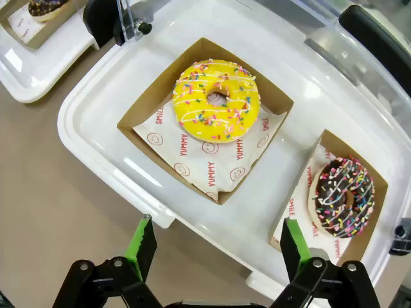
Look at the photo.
1. depth check: the sprinkled donut at (x=344, y=196) beyond the surface at (x=68, y=27)? Yes or no?
no
2. Depth estimate for the surface at (x=228, y=95), please. Measure in centimeters.
24.0
3. Tell me the distance from the camera to the yellow donut at (x=217, y=101). Measure in centimeters.
25.3
4. Which one is farther, camera-wise: the surface at (x=235, y=24) or the surface at (x=125, y=208)?
surface at (x=235, y=24)
5. What's the range from the camera to the surface at (x=243, y=200), in centimeters?
24.8
